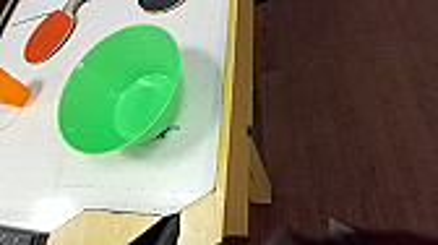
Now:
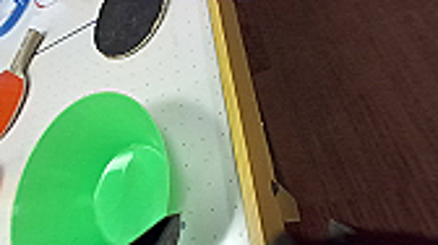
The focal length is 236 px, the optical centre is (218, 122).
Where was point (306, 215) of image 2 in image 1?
[277, 202]
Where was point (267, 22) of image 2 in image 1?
[284, 28]
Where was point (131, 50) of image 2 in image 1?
[166, 8]
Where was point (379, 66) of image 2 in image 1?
[372, 86]
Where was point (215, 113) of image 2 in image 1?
[217, 60]
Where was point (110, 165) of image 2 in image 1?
[133, 85]
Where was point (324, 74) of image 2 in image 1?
[323, 84]
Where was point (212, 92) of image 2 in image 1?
[219, 46]
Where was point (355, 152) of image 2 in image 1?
[334, 156]
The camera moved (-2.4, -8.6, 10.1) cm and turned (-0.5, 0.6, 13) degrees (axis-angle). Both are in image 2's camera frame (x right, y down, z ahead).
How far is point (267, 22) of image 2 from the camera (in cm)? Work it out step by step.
Match in image 1: (284, 28)
Lens distortion: small
Corrected for the turn = (284, 28) rotated by (0.5, -0.6, -13) degrees = (259, 14)
Shift in x = 259 - 267 = -8 px, too small to triangulate
Depth ≈ 118.0 cm
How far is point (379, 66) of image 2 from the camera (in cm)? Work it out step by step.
Match in image 1: (372, 86)
Lens distortion: small
Corrected for the turn = (372, 86) rotated by (0.5, -0.6, -13) degrees = (357, 51)
Shift in x = 357 - 379 = -22 px
Pixels from centre = 357 - 218 = 139 px
Depth = (focal length × move right - pixels from centre × move ahead) / shift = (236 × (-2.4) - 139 × 10.1) / (-22) = (-566.4 - 1403.9) / (-22) = -1970.3 / (-22) = 89.6 cm
